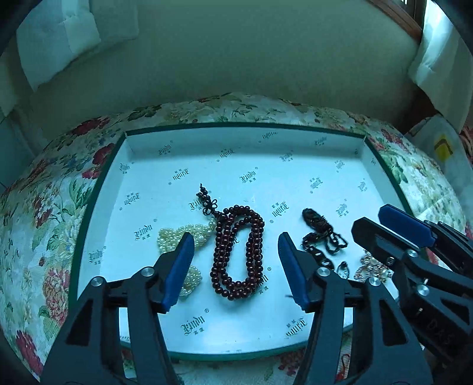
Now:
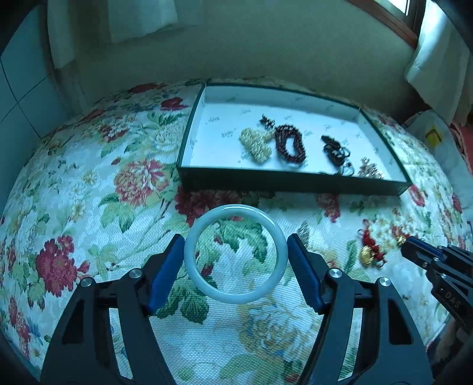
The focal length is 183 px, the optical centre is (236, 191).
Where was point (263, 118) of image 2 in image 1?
[202, 191]
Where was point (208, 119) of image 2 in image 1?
[125, 199]
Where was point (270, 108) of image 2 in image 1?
[222, 159]
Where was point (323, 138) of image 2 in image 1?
[305, 216]
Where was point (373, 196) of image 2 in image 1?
hidden
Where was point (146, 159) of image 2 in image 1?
[62, 267]
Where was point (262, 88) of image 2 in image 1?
[208, 128]
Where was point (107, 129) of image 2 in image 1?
[38, 205]
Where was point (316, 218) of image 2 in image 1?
[263, 374]
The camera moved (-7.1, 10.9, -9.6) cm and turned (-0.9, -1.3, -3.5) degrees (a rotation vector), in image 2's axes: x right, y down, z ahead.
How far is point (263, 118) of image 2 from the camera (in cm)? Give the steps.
In image 1: (202, 191)
Lens distortion: too large to triangulate
Estimated depth ≈ 27.0 cm
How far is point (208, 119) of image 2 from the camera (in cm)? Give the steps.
In image 1: (125, 199)
Lens distortion: too large to triangulate
Estimated depth ≈ 26.6 cm
